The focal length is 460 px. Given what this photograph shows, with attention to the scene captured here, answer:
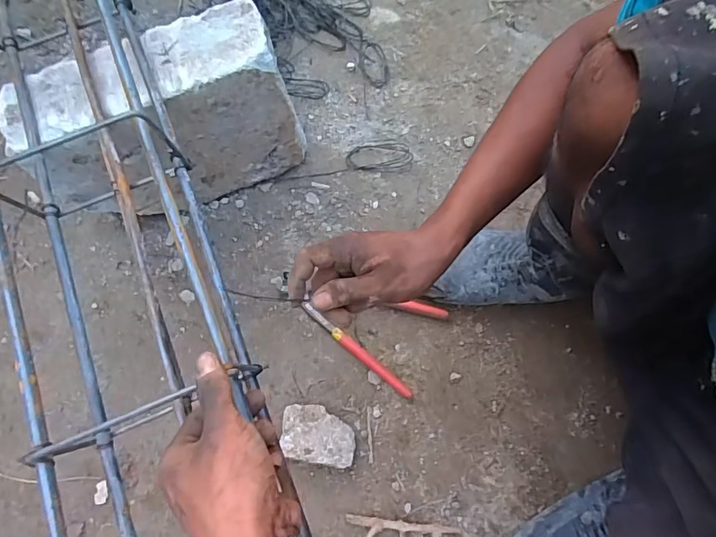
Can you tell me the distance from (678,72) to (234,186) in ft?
1.79

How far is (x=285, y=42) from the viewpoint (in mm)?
725

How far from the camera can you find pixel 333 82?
71.7 centimetres

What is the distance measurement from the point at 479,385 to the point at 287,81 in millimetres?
523

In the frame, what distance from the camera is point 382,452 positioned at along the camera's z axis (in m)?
0.56

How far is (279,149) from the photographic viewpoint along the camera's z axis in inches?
23.99

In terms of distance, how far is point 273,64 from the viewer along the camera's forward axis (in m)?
0.49

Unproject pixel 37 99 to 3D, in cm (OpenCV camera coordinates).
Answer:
(-32.9, -17.3, 47.6)

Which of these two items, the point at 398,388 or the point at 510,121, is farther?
the point at 398,388

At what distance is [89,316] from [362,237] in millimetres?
443

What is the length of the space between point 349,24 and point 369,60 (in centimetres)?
6.9

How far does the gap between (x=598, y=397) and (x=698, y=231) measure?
0.42 m

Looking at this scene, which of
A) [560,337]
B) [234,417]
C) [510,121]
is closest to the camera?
[234,417]

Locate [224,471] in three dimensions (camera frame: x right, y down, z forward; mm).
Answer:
(-67, 102, 233)

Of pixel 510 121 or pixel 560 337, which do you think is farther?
pixel 560 337

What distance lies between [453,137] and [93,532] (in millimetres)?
680

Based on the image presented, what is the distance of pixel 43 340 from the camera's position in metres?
0.60

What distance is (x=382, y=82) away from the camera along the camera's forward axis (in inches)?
28.25

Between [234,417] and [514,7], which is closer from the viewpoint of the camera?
[234,417]

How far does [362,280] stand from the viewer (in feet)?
1.21

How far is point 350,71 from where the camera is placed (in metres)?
0.72

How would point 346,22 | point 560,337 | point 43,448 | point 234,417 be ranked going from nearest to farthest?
point 234,417 < point 43,448 < point 560,337 < point 346,22

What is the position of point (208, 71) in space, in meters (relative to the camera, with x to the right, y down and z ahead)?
(-0.152, -0.200, 0.472)
